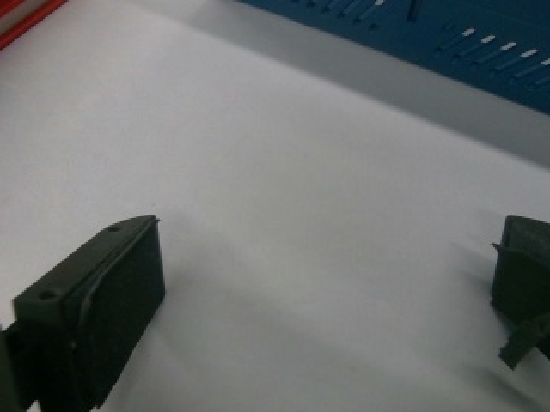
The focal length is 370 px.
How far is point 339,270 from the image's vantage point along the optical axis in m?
0.103

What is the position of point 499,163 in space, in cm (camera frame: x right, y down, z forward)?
(7.1, -1.3, 11.5)

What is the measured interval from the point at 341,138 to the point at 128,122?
7.2 centimetres

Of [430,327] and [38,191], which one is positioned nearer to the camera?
[430,327]

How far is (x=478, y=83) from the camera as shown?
12.6 centimetres

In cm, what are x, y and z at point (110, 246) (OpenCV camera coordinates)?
(-3.1, 0.8, 7.3)

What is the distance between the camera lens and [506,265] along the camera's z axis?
0.079 metres

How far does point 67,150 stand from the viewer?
126mm

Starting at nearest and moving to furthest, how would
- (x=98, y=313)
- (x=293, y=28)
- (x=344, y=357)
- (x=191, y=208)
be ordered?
(x=98, y=313), (x=344, y=357), (x=191, y=208), (x=293, y=28)

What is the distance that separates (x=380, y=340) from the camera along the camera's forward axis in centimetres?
9.4

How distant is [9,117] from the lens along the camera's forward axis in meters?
0.133

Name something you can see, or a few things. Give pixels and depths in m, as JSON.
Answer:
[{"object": "blue three-slot file holder", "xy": [530, 69], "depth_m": 0.113}]

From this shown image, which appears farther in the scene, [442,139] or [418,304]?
[442,139]

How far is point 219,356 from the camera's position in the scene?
0.312ft

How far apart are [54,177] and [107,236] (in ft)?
0.193

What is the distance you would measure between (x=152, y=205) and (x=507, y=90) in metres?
0.122

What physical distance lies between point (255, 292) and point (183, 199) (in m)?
0.037

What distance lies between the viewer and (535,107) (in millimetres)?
121
